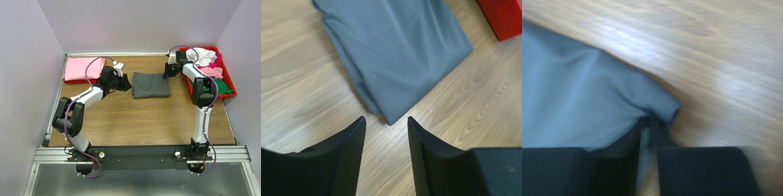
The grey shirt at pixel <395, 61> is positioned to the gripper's right.
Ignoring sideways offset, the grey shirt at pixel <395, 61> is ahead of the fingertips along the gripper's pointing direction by 12.3 centimeters.
